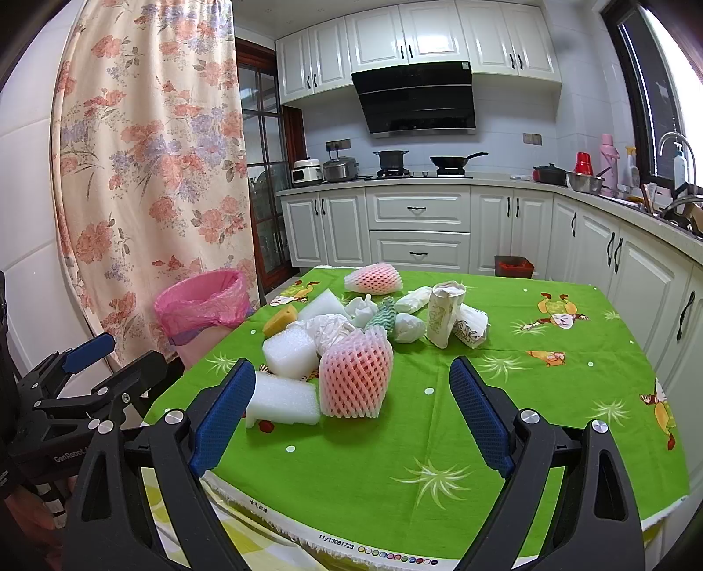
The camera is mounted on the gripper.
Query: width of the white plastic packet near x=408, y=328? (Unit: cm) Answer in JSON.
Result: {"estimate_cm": 4.8}
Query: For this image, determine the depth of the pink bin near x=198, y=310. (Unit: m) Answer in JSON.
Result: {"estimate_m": 0.463}
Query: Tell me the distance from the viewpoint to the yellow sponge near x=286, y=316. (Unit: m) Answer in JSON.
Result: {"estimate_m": 0.454}
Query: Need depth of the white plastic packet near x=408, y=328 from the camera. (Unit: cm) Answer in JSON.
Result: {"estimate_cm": 39.8}
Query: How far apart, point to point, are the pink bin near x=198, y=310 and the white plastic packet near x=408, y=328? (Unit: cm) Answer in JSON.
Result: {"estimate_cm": 38.8}
